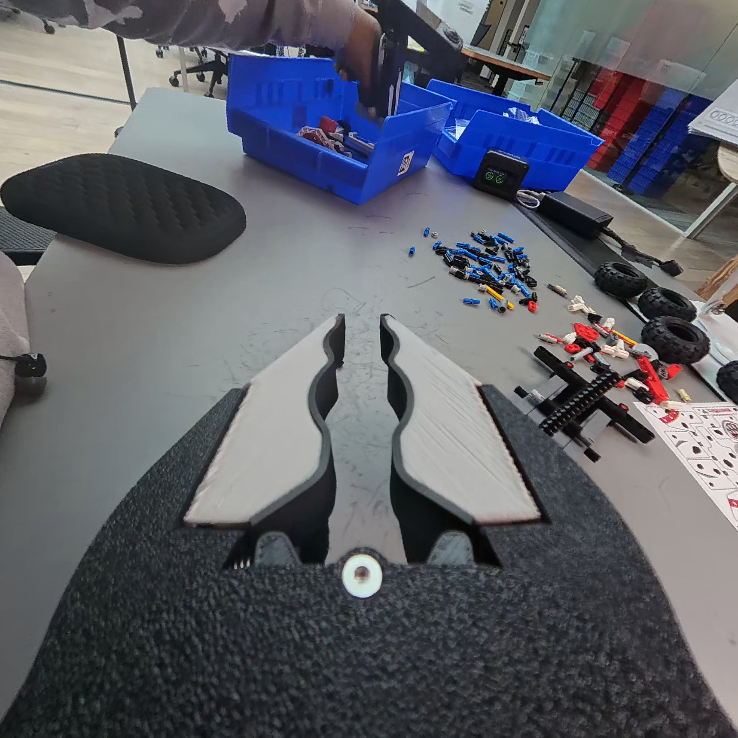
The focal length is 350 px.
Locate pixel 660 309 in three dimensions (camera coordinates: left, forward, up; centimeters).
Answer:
(-32.6, 38.8, 6.8)

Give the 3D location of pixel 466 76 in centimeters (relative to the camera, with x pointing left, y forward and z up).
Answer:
(-127.2, 434.1, 383.3)

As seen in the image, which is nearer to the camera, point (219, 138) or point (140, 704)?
point (140, 704)

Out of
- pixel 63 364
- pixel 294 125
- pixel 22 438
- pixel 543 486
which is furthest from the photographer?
pixel 294 125

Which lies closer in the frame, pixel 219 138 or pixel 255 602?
pixel 255 602

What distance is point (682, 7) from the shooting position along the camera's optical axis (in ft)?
10.508

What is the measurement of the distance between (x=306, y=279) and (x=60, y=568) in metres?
0.241

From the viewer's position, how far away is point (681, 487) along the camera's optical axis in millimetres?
250

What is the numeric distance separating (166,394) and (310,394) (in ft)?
0.500

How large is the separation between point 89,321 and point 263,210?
21.7 centimetres

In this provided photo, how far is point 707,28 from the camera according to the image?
10.102 feet

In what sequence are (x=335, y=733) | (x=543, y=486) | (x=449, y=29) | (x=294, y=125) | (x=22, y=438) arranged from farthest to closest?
(x=294, y=125) > (x=449, y=29) > (x=22, y=438) > (x=543, y=486) > (x=335, y=733)

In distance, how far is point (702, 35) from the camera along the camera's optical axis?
3117 mm

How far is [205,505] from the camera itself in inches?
2.62

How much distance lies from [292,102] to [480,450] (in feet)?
2.013

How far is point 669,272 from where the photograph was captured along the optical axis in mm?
525

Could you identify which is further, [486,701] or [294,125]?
[294,125]

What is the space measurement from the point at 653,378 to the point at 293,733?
39.1 centimetres

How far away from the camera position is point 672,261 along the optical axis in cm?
51.6

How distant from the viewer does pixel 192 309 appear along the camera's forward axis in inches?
9.94

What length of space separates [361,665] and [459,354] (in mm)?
263

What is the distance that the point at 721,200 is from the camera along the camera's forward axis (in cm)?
289.3

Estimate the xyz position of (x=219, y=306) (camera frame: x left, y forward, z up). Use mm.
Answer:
(115, 261, 49)
